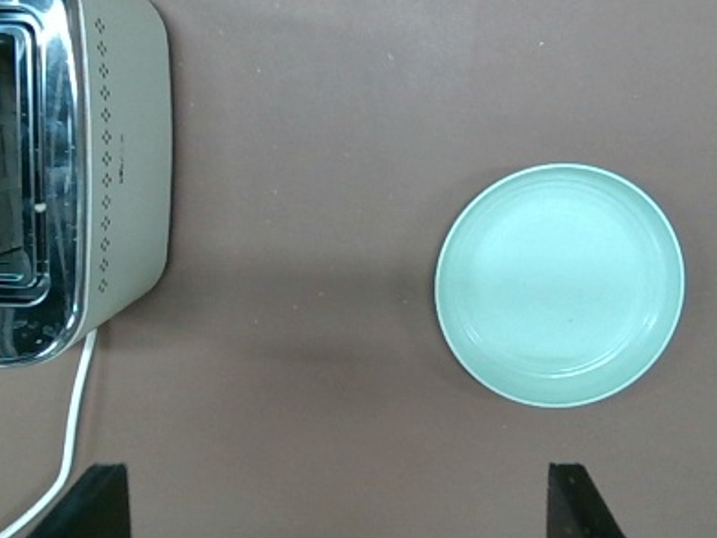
What direction, left or right, puts the gripper in line with the pale green plate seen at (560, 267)? Tell me briefly. It's right for the pale green plate.
In a straight line, how far is the toaster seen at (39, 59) from the fingertips, in centimeters? Tell me briefly. 32.4 centimeters away.
How far ahead, along the approach direction, is the pale green plate from the gripper fingers, in centimeters? Tell me briefly. I'd say 41.7 centimeters.
